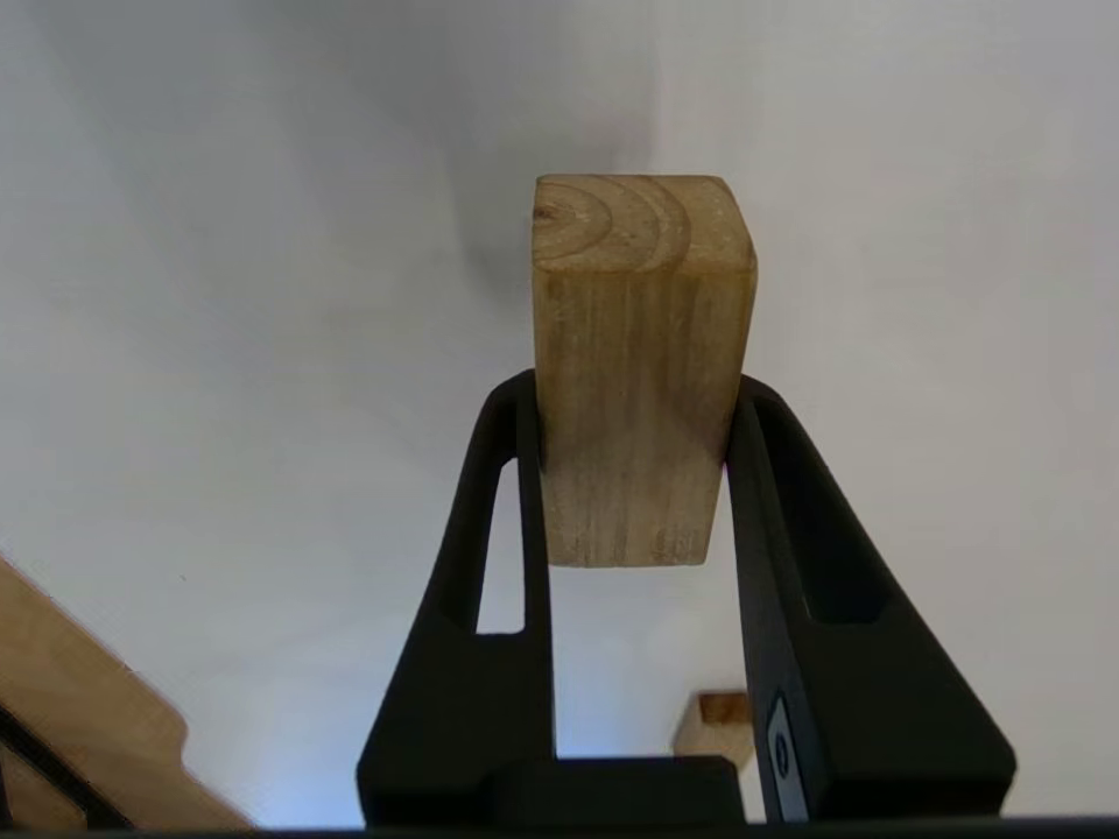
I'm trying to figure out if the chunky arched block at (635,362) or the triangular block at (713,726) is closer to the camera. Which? the chunky arched block
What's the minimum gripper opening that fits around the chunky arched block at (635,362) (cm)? 2.8 cm
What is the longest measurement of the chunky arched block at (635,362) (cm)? 6.2 cm
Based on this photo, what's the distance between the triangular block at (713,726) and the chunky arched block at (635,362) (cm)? 25.5 cm
